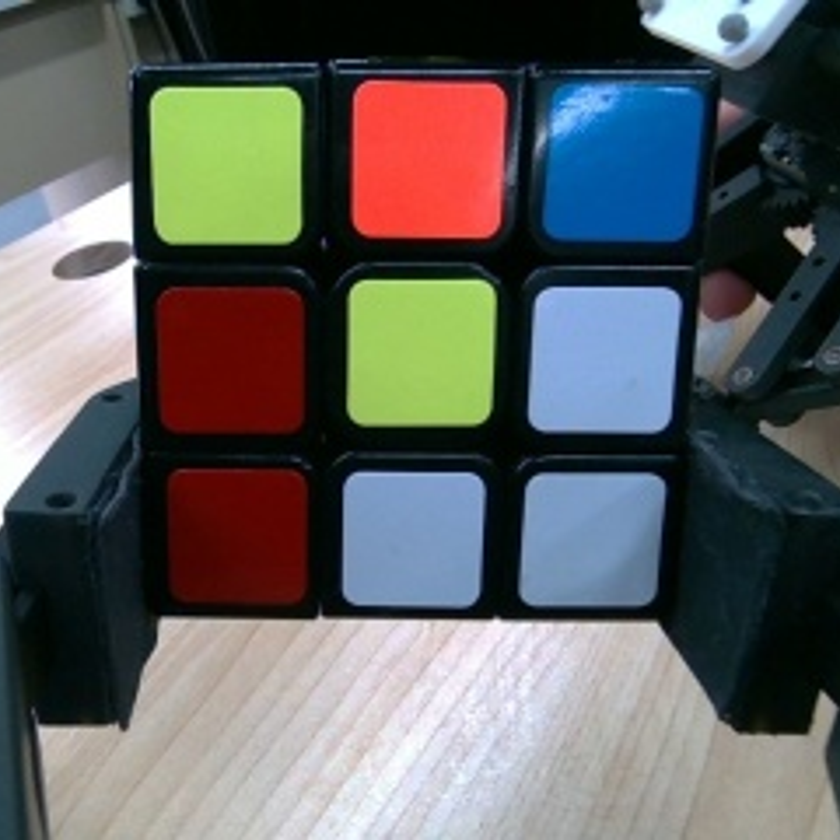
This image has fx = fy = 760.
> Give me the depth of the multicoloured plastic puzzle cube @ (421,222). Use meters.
roughly 0.079 m
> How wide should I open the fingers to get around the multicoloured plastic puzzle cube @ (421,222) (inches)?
roughly 2.3 in
